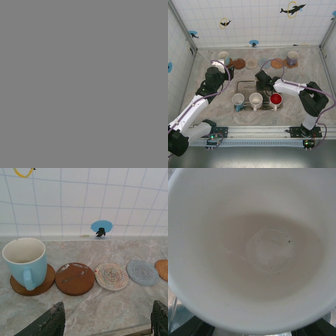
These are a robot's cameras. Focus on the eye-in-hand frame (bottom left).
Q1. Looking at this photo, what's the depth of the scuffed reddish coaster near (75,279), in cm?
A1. 40.6

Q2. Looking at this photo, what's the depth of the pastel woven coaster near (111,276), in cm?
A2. 44.5

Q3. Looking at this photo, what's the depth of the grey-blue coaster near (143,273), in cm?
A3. 47.7

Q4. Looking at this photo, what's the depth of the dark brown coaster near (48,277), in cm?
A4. 39.6

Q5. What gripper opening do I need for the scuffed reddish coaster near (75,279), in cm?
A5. 10.9

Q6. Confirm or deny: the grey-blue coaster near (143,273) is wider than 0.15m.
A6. nope

